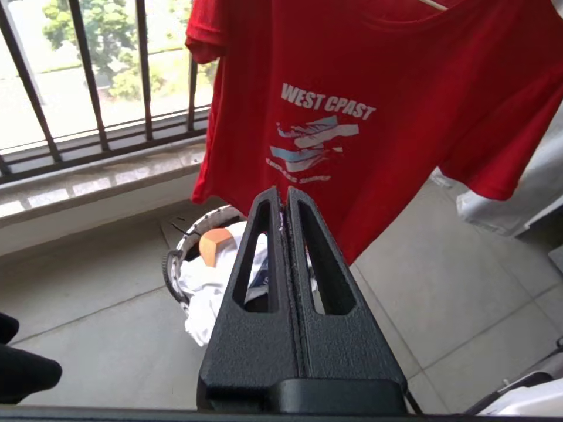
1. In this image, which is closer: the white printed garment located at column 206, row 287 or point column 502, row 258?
The white printed garment located at column 206, row 287.
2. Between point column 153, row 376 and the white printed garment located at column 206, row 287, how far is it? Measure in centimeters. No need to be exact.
~46 cm.
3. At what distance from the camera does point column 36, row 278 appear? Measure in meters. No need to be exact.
~1.18 m.
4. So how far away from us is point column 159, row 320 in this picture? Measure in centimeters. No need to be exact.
~122 cm.
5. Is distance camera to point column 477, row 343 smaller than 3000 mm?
Yes.
